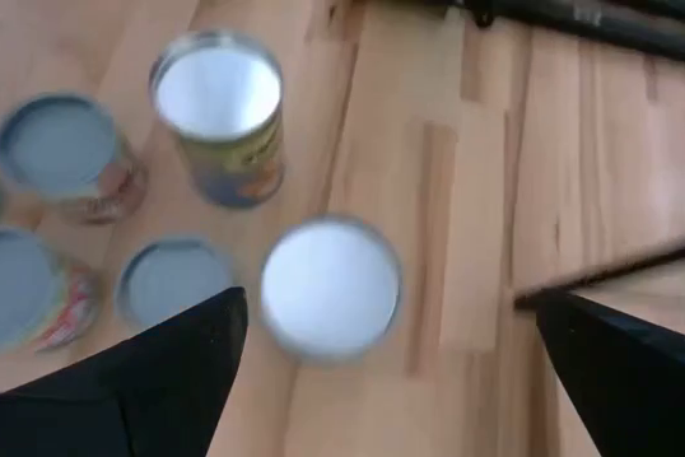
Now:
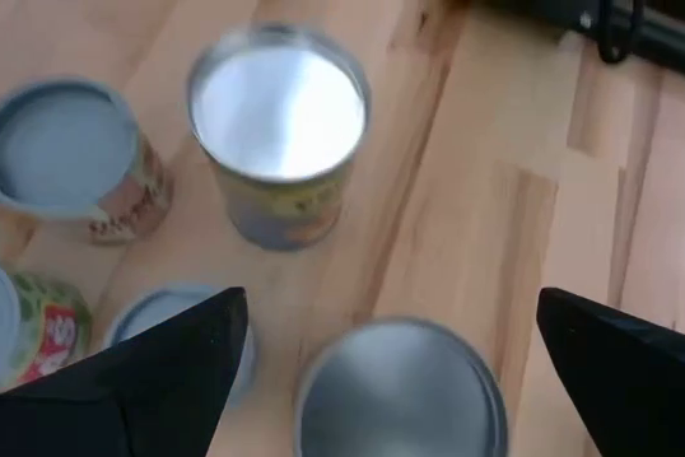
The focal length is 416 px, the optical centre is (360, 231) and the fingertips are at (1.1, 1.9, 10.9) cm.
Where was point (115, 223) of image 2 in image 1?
[106, 200]
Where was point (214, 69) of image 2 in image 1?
[169, 66]
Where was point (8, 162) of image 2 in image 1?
[18, 158]
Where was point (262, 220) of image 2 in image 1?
[220, 181]
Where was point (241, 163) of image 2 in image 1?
[197, 131]
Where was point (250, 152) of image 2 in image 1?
[202, 122]
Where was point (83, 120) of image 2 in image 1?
[70, 123]
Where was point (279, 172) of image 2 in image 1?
[225, 133]
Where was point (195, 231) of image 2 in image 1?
[170, 204]
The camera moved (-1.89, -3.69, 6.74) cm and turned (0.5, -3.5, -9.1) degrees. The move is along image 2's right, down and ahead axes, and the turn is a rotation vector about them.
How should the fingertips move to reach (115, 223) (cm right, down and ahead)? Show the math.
In image 1: (106, 200)
Lens distortion: small
Corrected for the turn = (106, 200) rotated by (-0.5, 3.5, 9.1) degrees = (147, 168)
Shift in y = 168 - 223 = -55 px
Pixels from centre = 168 - 231 = -63 px
Depth = (focal length * move down - pixels from centre * move ahead) / shift = (416 * (-3.69) - (-63) * 6.74) / (-55) = (-1535.04 - (-424.62)) / (-55) = -1110.42 / (-55) = 20.2 cm
Right of the camera = (x - centre x) * depth / focal length = (115 - 360) * 20.2 / 416 = -11.9 cm
Down from the camera = (y - centre y) * depth / focal length = (223 - 231) * 20.2 / 416 = -0.4 cm
Offset = (right, down, depth) - fingertips = (-11.9, -0.4, 20.2) - (1.1, 1.9, 10.9) = (-13.0, -2.3, 9.3) cm
Between the fingers? no
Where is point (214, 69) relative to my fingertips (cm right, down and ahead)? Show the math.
In image 1: (169, 66)
Lens distortion: small, but the parallax is too slight for a reliable depth
Estimated depth ~ 15.5 cm
Right of the camera = (x - centre x) * depth / focal length = (214 - 360) * 15.5 / 416 = -5.4 cm
Down from the camera = (y - centre y) * depth / focal length = (69 - 231) * 15.5 / 416 = -6.0 cm
Offset = (right, down, depth) - fingertips = (-5.4, -6.0, 15.5) - (1.1, 1.9, 10.9) = (-6.5, -7.9, 4.6) cm
Between the fingers? no
